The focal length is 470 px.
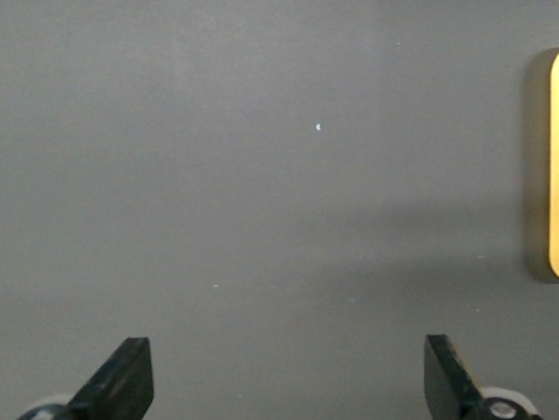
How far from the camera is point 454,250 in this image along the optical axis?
516 millimetres

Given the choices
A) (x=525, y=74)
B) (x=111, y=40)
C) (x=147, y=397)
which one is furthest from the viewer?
(x=111, y=40)

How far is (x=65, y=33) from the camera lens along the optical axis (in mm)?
509

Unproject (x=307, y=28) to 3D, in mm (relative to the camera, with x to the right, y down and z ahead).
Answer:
(29, -191, 483)

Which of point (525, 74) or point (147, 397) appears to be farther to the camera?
point (525, 74)

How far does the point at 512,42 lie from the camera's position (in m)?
0.46

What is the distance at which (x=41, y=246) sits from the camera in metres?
0.56

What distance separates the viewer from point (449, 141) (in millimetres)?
492

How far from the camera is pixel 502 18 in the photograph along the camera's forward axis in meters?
0.46

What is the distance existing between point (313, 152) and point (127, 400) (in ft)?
1.30

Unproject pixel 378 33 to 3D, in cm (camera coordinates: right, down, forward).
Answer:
(10.4, -18.6, 47.6)

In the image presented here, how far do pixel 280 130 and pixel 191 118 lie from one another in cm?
9.8

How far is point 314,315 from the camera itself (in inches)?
21.55

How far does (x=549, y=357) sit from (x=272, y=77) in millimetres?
455

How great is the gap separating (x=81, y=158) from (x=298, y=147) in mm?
242

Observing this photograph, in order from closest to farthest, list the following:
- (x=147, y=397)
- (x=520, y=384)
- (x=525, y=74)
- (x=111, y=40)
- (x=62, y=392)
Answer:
(x=147, y=397) < (x=525, y=74) < (x=111, y=40) < (x=520, y=384) < (x=62, y=392)

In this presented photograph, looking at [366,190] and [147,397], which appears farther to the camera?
[366,190]

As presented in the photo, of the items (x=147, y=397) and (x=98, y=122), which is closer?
(x=147, y=397)

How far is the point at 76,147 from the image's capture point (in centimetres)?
53.4

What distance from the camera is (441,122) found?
1.602ft

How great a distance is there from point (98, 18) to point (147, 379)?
1.502 ft

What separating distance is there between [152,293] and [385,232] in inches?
10.95

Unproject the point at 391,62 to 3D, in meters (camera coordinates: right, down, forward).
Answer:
(0.119, -0.157, 0.481)
